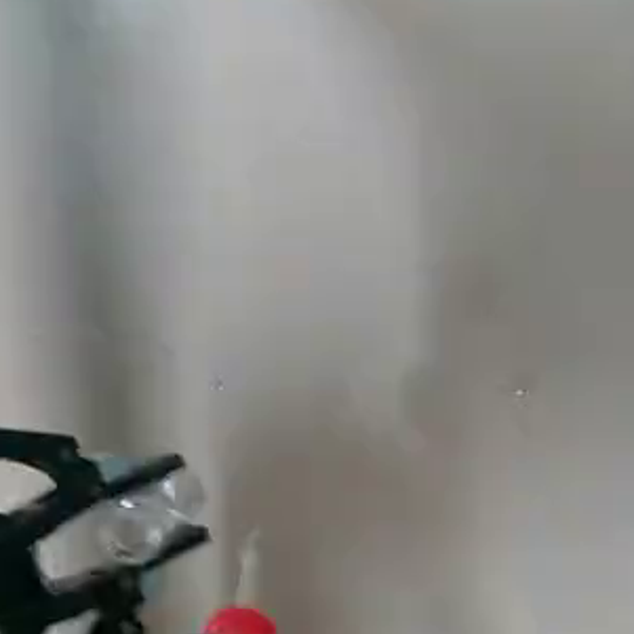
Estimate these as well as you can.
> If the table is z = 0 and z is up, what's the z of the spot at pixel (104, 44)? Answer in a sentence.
It's 0.0cm up.
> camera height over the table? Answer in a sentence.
It's 42.4cm up.
